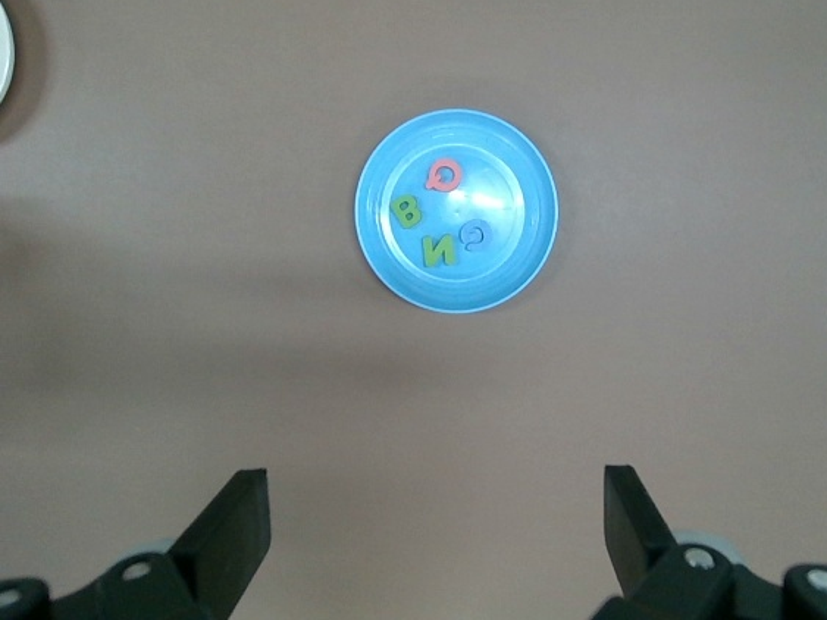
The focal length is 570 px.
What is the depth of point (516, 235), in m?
0.57
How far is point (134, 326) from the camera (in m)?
0.58
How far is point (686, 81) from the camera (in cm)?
57.0
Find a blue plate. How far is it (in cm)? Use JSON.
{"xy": [456, 194], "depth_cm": 57.0}
